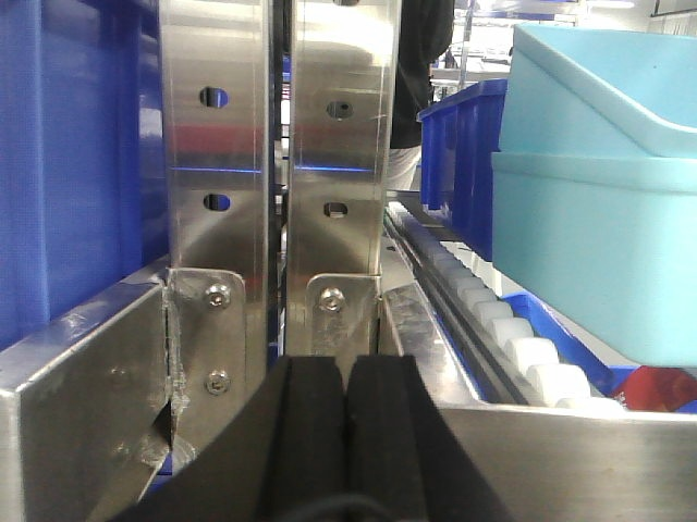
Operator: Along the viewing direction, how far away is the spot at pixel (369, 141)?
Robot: 25.4 centimeters
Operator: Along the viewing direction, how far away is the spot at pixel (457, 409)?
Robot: 18.6 centimeters
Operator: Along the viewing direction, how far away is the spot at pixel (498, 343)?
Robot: 30.1 centimeters
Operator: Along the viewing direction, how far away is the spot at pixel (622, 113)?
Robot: 26.7 centimeters
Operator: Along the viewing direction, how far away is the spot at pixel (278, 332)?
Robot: 28.5 centimeters
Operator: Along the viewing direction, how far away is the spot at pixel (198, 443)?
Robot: 30.2 centimeters
